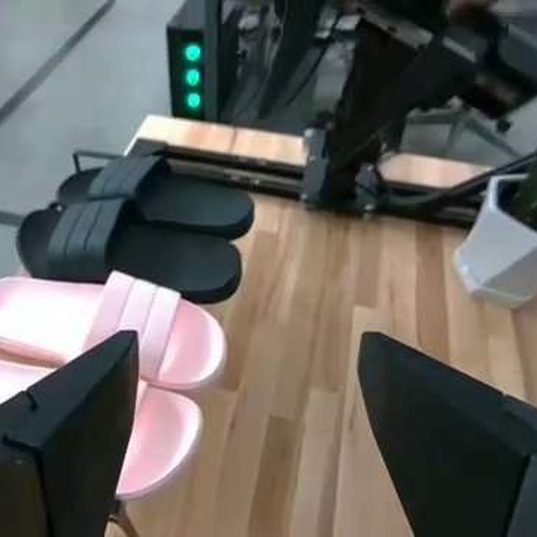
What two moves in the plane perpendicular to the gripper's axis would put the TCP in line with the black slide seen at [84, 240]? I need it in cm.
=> left 14.7; down 8.5
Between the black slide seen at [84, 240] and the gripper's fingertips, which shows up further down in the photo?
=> the gripper's fingertips
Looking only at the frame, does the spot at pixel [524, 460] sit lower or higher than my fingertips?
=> lower
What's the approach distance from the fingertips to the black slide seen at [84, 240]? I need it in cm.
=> 38.7
